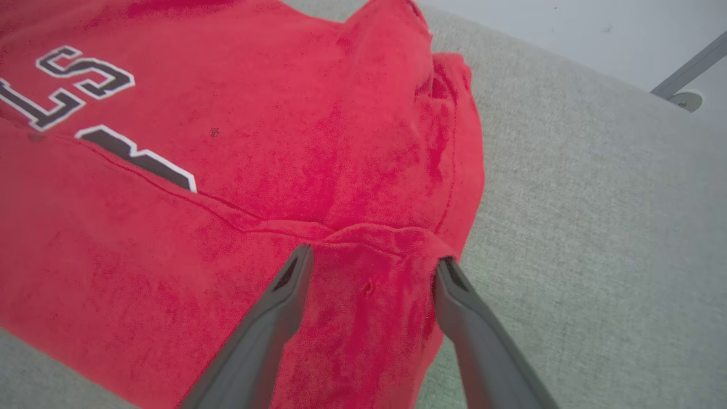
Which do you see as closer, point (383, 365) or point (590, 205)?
point (383, 365)

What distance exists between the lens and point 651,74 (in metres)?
0.363

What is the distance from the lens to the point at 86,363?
110 mm

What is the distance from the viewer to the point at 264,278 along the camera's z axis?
12.2 cm

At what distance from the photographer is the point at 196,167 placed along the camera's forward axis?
0.141 m

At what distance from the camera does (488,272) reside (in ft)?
0.469

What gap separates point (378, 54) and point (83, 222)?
165 mm

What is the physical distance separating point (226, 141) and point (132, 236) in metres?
0.062

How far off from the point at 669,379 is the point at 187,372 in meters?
0.231

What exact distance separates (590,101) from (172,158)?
0.907 feet

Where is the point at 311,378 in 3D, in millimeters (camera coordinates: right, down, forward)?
(-21, 71, 113)

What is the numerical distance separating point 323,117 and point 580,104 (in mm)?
185

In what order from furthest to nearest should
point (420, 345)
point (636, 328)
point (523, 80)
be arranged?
point (523, 80)
point (636, 328)
point (420, 345)

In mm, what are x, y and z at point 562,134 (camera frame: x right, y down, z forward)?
(133, -45, 183)

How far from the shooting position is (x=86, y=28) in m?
0.170

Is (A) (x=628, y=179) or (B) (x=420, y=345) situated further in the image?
(A) (x=628, y=179)

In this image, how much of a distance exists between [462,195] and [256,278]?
0.105 m

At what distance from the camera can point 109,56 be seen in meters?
0.162

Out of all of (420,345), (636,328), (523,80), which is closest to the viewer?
(420,345)

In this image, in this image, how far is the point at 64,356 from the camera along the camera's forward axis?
11.0cm

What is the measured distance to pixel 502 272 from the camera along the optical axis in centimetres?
14.4

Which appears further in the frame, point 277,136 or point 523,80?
point 523,80

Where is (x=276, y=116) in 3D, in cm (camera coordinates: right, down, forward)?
(-4.8, -4.8, 15.5)
